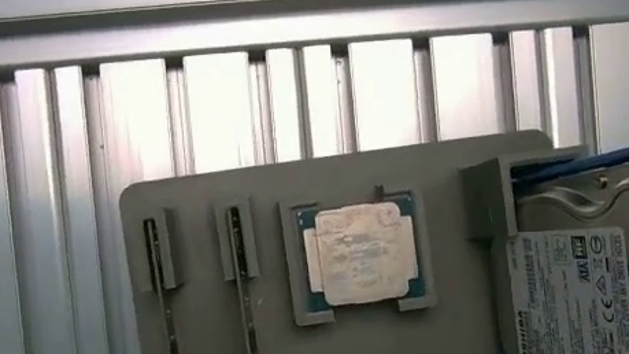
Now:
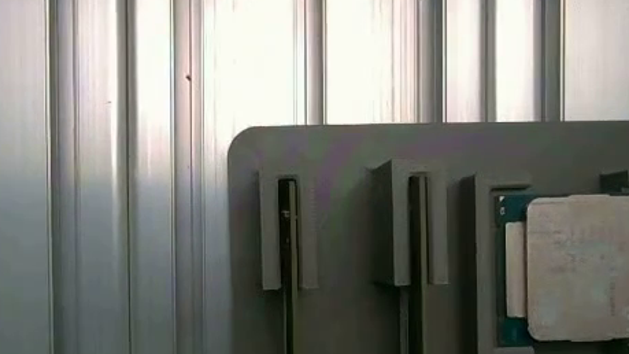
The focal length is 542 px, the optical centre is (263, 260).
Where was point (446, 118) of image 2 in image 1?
[274, 160]
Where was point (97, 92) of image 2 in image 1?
[38, 162]
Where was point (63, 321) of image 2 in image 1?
[27, 317]
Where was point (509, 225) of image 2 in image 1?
[305, 231]
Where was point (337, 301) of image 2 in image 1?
[205, 289]
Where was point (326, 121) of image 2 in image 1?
[192, 169]
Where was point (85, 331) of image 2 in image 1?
[42, 323]
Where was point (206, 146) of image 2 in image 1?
[113, 192]
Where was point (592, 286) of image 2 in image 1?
[366, 266]
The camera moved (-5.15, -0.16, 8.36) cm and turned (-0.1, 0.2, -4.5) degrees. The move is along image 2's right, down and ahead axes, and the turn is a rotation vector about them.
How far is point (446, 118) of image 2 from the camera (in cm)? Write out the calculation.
In image 1: (274, 160)
Lens distortion: small
Corrected for the turn = (274, 160) rotated by (0.1, -0.2, 4.5) degrees = (280, 160)
Parallax in x = 280 - 446 = -166 px
Pixels from centre = 280 - 263 = 17 px
Depth = (focal length * move right - pixels from centre * move ahead) / parallax = (542 * (-5.15) - 17 * 8.36) / (-166) = (-2791.3 - 142.12) / (-166) = -2933.42 / (-166) = 17.7 cm
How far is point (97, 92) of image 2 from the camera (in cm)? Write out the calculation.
In image 1: (38, 162)
Lens distortion: small
Corrected for the turn = (38, 162) rotated by (0.1, -0.2, 4.5) degrees = (44, 143)
Parallax in x = 44 - 97 = -53 px
Pixels from centre = 44 - 263 = -219 px
Depth = (focal length * move right - pixels from centre * move ahead) / parallax = (542 * (-5.15) - (-219) * 8.36) / (-53) = (-2791.3 - (-1830.84)) / (-53) = -960.46 / (-53) = 18.1 cm
